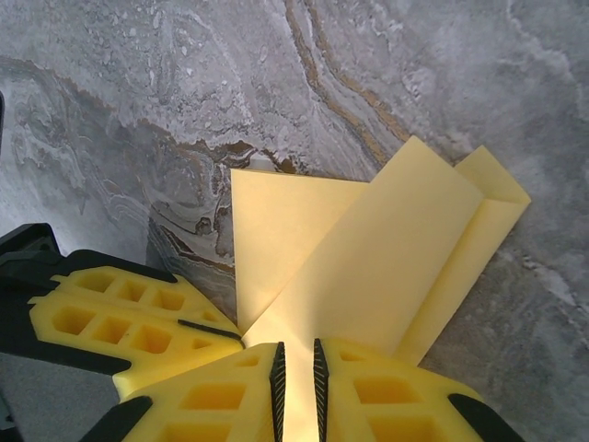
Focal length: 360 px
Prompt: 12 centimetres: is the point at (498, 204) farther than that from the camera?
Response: No

